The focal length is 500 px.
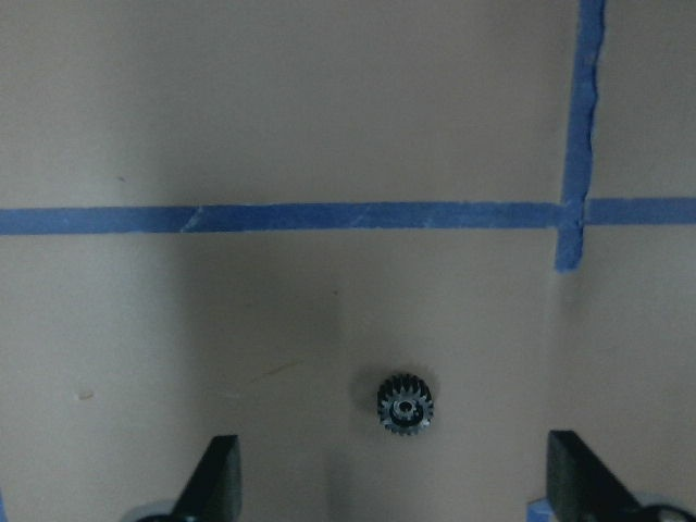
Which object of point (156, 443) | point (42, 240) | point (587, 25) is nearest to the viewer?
point (587, 25)

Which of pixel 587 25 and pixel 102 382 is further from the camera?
pixel 102 382

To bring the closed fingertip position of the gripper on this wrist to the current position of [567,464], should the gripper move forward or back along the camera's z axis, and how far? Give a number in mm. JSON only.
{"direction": "back", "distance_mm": 29}

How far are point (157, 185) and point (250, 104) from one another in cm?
4.5

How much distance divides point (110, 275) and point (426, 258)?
0.397 feet

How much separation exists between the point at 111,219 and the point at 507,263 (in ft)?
0.486

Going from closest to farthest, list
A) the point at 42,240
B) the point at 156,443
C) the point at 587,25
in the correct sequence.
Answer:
the point at 587,25, the point at 42,240, the point at 156,443

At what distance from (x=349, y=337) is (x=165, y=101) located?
0.109 meters

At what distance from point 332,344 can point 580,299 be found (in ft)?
0.317

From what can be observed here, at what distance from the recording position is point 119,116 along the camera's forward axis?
0.178 meters

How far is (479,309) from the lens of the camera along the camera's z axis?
0.194 meters

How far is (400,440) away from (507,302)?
0.239ft

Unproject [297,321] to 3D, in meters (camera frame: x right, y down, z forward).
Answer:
(-0.021, 0.023, 0.197)

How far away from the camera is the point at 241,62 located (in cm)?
17.2

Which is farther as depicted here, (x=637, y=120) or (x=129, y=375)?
(x=129, y=375)

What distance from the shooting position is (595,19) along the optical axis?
0.166 metres

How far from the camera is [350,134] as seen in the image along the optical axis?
0.177 m

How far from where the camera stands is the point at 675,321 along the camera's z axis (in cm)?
19.3

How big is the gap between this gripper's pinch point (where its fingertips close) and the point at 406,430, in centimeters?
4.1

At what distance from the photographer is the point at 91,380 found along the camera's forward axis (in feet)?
0.675

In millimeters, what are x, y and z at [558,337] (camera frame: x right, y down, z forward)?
(81, 29, 196)

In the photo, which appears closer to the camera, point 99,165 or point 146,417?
point 99,165

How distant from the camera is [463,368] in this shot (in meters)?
0.200

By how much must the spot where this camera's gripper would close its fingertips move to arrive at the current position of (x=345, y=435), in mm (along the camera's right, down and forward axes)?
(-15, 14, 50)

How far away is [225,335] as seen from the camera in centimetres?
19.9

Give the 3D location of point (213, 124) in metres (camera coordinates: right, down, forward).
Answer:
(-0.048, -0.049, 0.177)

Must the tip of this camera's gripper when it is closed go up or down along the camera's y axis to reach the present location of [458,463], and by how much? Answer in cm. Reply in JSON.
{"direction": "down", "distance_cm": 2.7}
